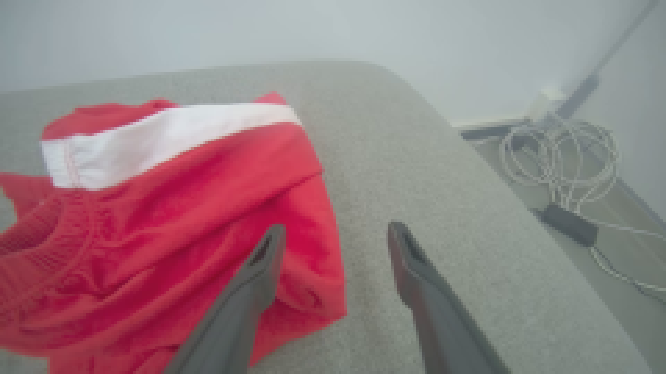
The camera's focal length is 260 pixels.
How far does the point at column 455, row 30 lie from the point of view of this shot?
45.9 cm.
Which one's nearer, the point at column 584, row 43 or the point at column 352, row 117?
The point at column 352, row 117.
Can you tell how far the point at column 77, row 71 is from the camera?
36.1 cm.
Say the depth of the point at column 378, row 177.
20.0 cm.
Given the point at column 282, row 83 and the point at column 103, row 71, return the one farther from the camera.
The point at column 103, row 71.
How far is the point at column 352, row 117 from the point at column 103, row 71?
40.9 cm.
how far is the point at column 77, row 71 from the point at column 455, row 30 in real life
62.6 cm.
